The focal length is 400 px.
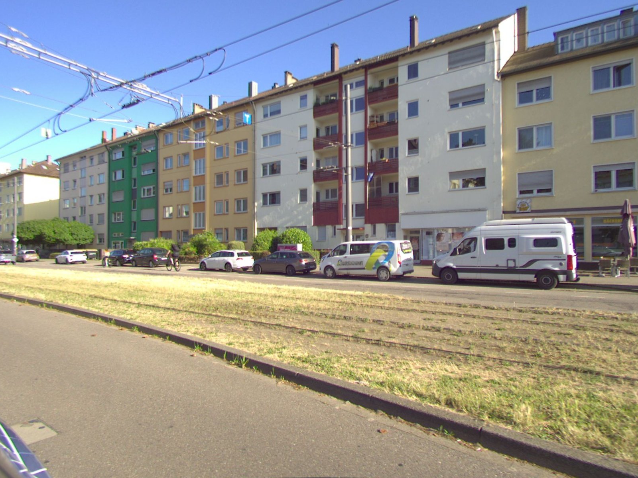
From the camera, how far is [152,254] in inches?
1272

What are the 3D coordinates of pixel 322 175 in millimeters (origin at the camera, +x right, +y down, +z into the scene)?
(276, -5290, 33855)

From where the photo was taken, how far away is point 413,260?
20775 millimetres

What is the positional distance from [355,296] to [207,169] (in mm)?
36441

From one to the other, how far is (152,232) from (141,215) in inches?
134

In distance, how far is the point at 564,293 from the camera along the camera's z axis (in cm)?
1205

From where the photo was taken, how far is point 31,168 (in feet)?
246

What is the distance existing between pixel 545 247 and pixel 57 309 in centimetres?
1622

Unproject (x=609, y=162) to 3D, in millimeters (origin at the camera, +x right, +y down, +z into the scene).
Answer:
(16619, -4242, 22580)

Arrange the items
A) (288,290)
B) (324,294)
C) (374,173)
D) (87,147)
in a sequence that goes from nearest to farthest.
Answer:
(324,294)
(288,290)
(374,173)
(87,147)

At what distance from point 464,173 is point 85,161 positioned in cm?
5581

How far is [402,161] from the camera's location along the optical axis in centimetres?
2945

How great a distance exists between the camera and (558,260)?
50.7 ft

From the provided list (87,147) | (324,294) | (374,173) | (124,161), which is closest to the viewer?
(324,294)

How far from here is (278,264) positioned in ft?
79.4

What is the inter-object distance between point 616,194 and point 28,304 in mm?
27204

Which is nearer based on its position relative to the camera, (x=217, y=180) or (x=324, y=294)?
(x=324, y=294)

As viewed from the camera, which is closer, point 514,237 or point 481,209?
point 514,237

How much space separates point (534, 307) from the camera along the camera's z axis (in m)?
8.19

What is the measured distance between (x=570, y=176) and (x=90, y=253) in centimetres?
5348

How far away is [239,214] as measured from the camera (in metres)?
39.8

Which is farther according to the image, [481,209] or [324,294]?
[481,209]

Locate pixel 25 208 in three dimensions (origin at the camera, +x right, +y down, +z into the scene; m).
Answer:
(-54.30, -5.52, 74.12)
